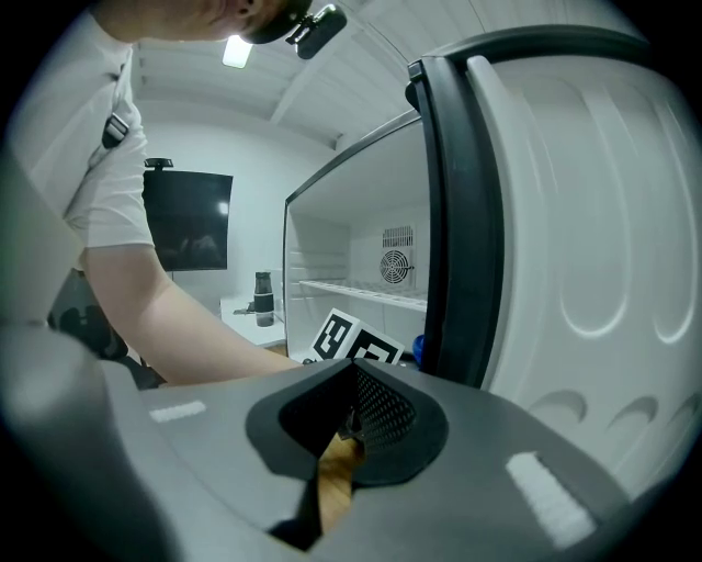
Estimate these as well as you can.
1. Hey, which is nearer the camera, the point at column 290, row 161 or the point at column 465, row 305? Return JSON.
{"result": "point at column 465, row 305"}
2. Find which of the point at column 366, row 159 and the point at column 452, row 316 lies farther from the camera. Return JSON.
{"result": "point at column 366, row 159"}
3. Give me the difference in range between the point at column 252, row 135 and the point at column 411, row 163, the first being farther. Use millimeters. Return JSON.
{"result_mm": 1144}
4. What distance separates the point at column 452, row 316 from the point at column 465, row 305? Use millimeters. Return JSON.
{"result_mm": 9}
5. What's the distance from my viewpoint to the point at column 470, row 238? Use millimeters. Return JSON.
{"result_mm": 71}
